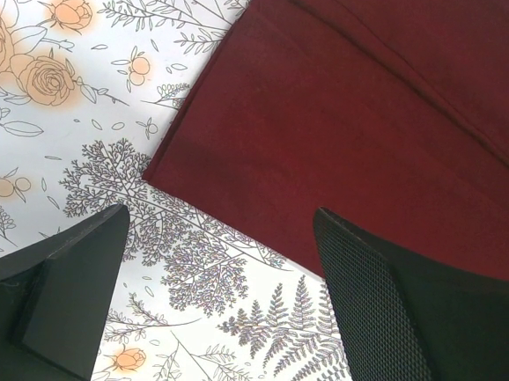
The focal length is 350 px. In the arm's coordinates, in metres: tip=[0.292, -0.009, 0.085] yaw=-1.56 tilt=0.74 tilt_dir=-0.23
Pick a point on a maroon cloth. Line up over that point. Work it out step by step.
Maroon cloth: pixel (352, 97)
Going straight down, the gripper lands at: (196, 184)
Gap right in the picture ≈ 0.103 m
Gap up in the picture ≈ 0.055 m
Picture right, in the arm's axes = (cos(yaw), sin(yaw)) = (cos(-1.56), sin(-1.56)) = (0.011, -1.000)
Picture up, in the arm's axes = (-sin(yaw), cos(yaw)) = (1.000, 0.011)
Move = gap right · picture right + gap up · picture up = 0.103 · (0.011, -1.000) + 0.055 · (1.000, 0.011) = (0.056, -0.102) m
Goal = tip + move = (0.292, -0.009) + (0.056, -0.102) = (0.348, -0.111) m
Distance to move = √(0.056² + (-0.102)²) = 0.116 m
Lined up before the move (within 0.02 m)? 0.116 ≥ 0.02, so no
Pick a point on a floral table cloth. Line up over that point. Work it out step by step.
Floral table cloth: pixel (76, 55)
Going straight down, the gripper lands at: (196, 184)
Gap right in the picture ≈ -0.066 m
Gap up in the picture ≈ 0.075 m
Picture right, in the arm's axes = (cos(yaw), sin(yaw)) = (cos(-1.56), sin(-1.56)) = (0.011, -1.000)
Picture up, in the arm's axes = (-sin(yaw), cos(yaw)) = (1.000, 0.011)
Move = gap right · picture right + gap up · picture up = -0.066 · (0.011, -1.000) + 0.075 · (1.000, 0.011) = (0.074, 0.067) m
Goal = tip + move = (0.292, -0.009) + (0.074, 0.067) = (0.366, 0.058) m
Distance to move = √(0.074² + 0.067²) = 0.100 m
Lined up before the move (within 0.02 m)? 0.100 ≥ 0.02, so no
